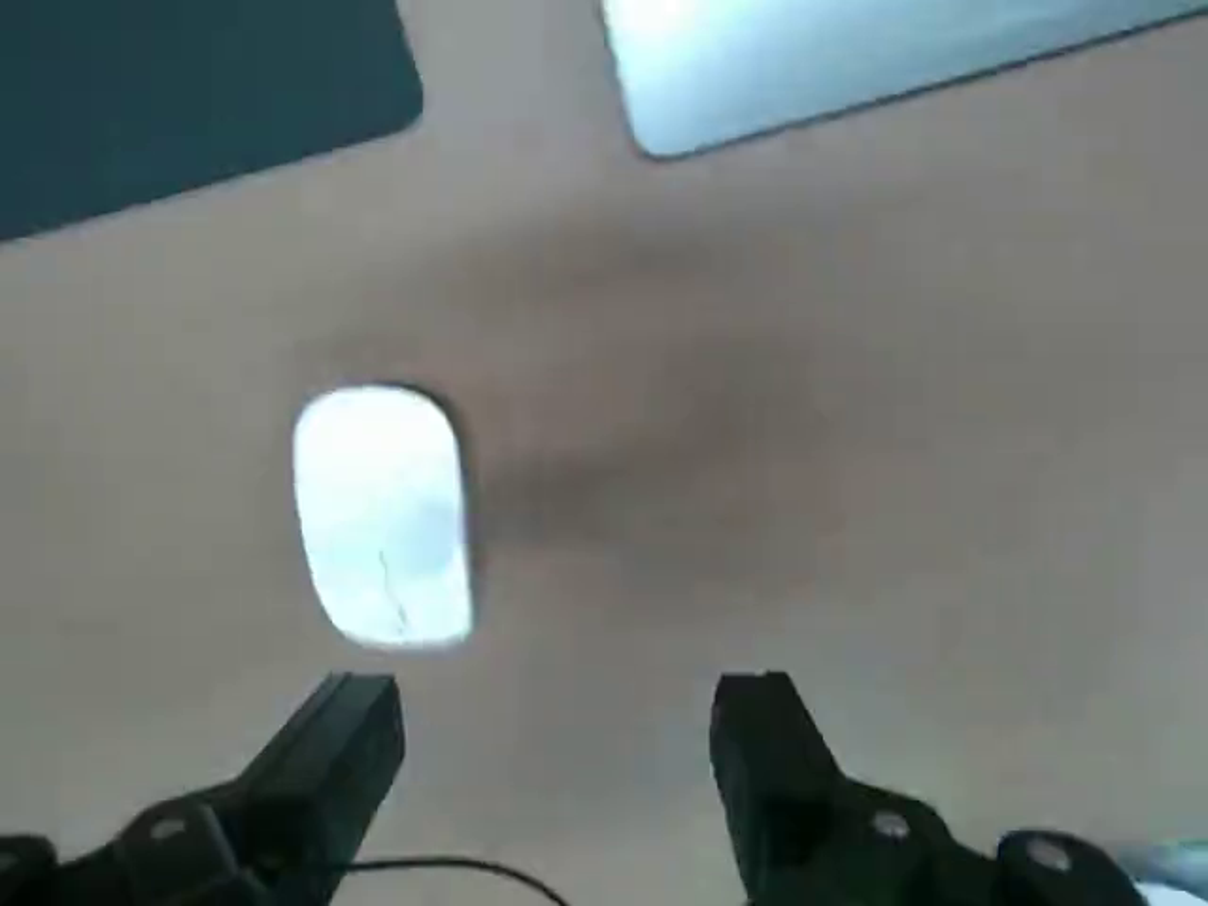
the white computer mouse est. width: 6.2 cm
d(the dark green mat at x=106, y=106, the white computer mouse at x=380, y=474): 13.8 cm
